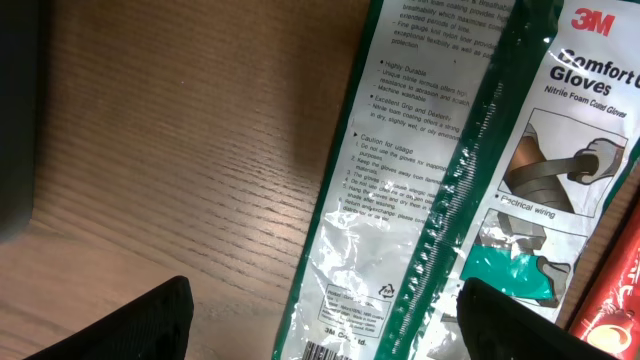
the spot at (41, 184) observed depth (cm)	18.1
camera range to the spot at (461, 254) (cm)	15.6
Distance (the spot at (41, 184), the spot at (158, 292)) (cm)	15.4
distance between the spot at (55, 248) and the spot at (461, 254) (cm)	22.8
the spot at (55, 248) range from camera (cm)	19.0
